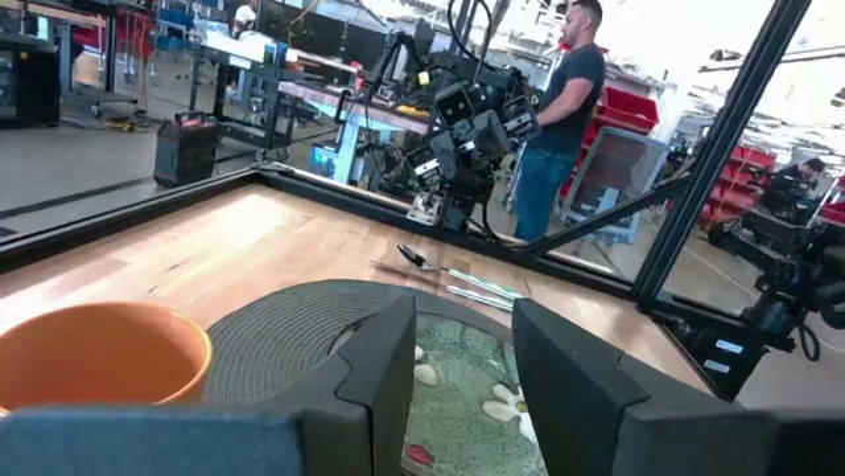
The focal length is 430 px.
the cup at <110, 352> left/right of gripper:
left
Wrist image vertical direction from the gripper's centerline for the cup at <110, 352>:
down
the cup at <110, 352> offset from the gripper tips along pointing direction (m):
0.078
